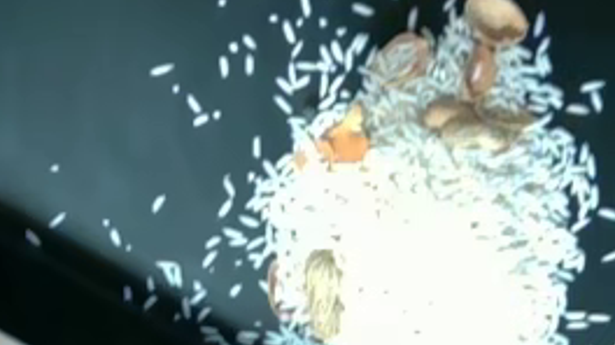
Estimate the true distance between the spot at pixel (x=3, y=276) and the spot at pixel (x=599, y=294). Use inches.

Close to 7.3 in.

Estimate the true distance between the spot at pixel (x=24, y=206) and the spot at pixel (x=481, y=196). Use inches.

Close to 5.7 in.

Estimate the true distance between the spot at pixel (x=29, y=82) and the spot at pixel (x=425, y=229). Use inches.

Close to 5.2 in.

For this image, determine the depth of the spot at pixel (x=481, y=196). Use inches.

About 9.0 in.

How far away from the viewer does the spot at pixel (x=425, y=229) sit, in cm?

It's about 23.0 cm away.

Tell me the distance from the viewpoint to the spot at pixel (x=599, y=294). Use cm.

Maybe 23.6 cm.

